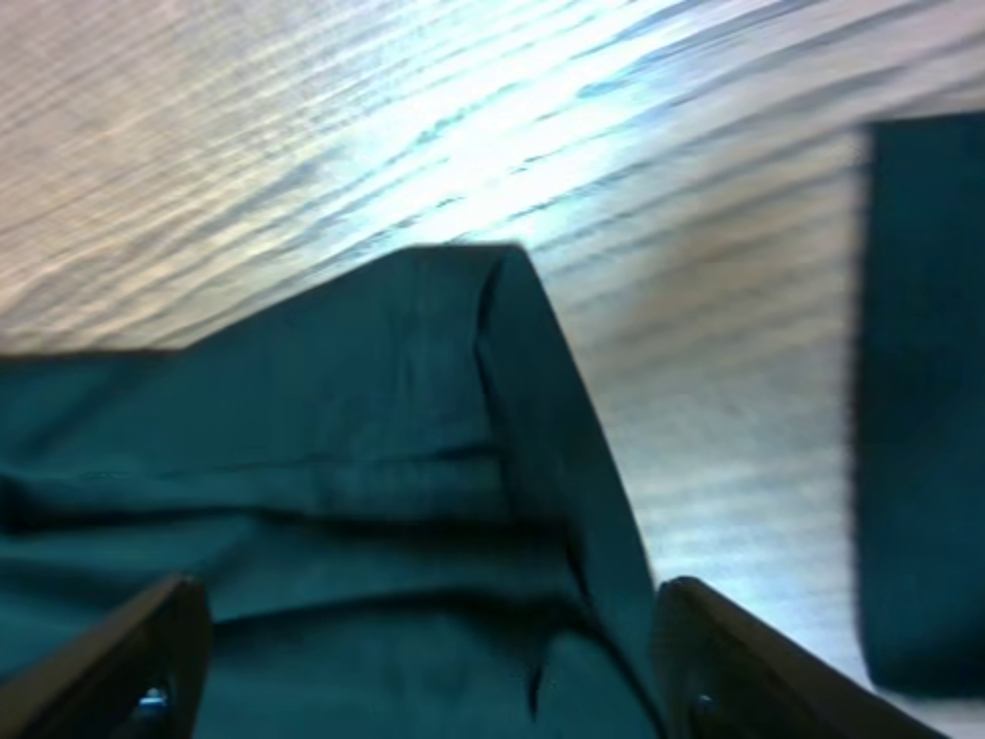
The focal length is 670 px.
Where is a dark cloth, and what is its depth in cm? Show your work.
Pixel: (975, 325)
Edge pixels: (972, 115), (972, 694)
Apparent size = 694 - 115 = 579 px
Physical size: about 15.2 cm
Distance from the camera = focal length * physical size / apparent size = 670 * 15.2 / 579 = 17.6 cm
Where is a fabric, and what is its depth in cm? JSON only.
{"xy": [345, 460], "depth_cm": 21.8}
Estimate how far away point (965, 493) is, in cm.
17.2
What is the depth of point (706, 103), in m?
0.17
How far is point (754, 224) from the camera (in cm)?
17.0
